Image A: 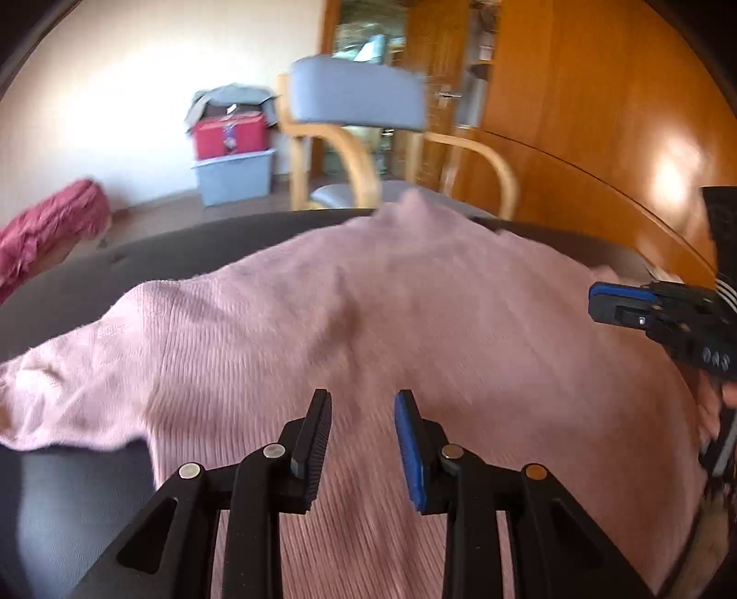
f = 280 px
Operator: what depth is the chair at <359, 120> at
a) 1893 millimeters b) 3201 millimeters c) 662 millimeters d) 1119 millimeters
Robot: c
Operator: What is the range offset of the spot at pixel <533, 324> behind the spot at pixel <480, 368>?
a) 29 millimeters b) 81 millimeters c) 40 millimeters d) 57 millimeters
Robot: c
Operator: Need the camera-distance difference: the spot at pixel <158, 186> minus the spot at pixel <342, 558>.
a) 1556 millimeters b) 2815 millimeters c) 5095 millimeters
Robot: a
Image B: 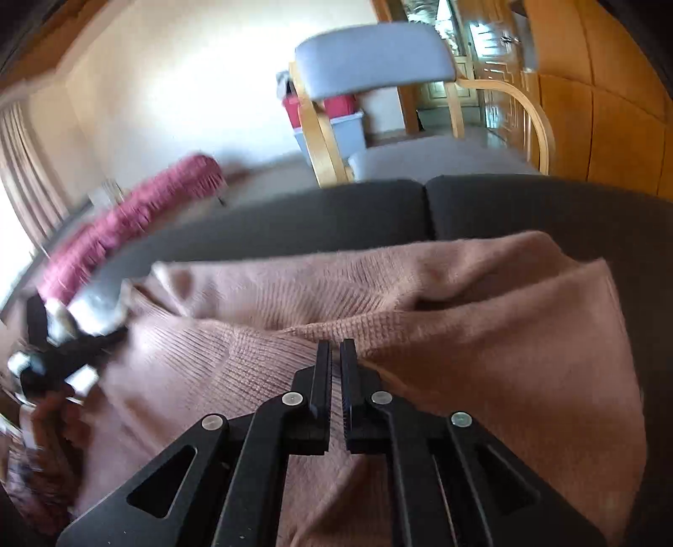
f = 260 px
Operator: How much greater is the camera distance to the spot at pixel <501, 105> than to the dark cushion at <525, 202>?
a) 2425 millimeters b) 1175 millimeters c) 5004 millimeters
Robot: b
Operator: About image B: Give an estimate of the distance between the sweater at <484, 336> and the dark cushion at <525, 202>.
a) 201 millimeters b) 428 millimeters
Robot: a
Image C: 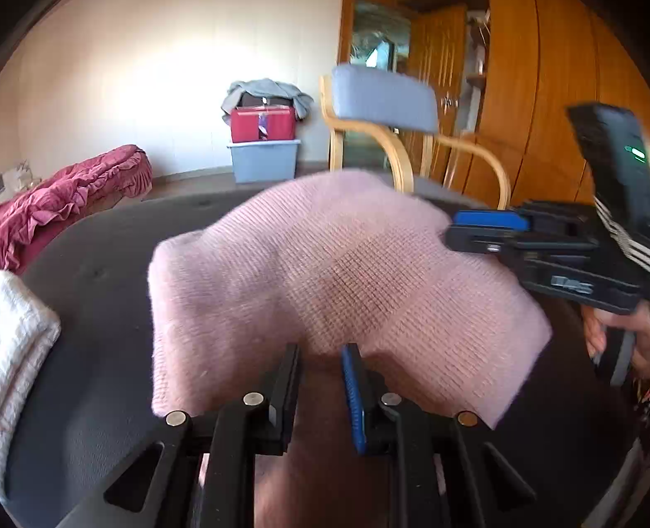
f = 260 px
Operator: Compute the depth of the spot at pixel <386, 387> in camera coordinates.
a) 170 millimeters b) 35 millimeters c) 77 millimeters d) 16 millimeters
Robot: c
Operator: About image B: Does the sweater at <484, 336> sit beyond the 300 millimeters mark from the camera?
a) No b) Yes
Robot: a
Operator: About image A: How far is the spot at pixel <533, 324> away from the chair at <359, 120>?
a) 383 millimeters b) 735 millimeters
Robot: b
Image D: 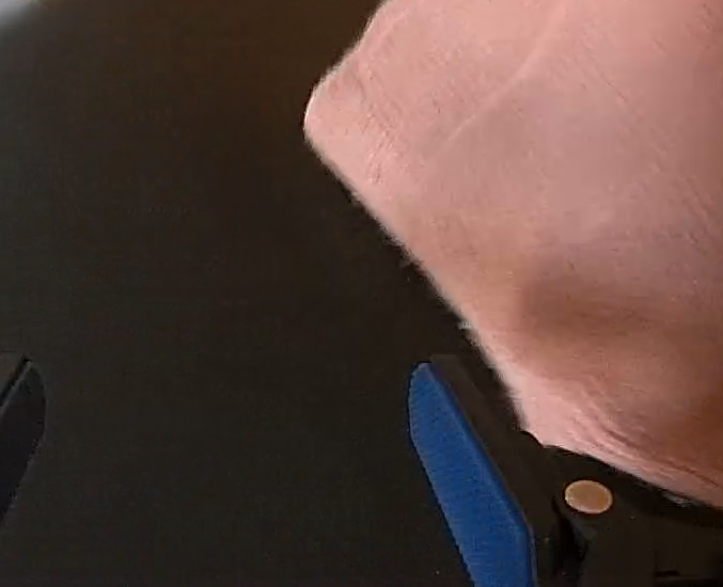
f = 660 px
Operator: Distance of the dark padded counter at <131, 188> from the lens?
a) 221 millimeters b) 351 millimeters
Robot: a
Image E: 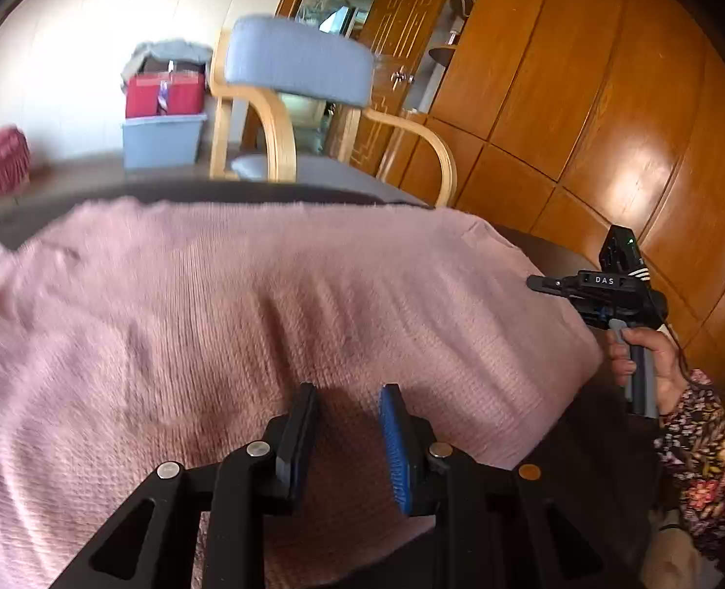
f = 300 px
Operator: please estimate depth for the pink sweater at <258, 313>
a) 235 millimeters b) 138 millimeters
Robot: b
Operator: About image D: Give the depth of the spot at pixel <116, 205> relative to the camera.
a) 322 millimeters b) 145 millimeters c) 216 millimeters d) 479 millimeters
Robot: c
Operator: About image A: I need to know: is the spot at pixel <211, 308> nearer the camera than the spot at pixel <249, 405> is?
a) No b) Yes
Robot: a
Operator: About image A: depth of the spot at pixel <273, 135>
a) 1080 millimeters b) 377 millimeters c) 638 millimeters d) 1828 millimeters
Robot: d
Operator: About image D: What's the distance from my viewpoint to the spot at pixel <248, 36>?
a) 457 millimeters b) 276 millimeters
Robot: b
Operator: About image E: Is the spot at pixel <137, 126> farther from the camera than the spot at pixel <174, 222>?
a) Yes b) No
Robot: a
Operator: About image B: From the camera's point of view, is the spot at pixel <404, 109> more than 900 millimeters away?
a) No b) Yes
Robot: b
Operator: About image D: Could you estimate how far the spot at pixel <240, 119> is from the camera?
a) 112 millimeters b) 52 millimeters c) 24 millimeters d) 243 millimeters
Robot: d
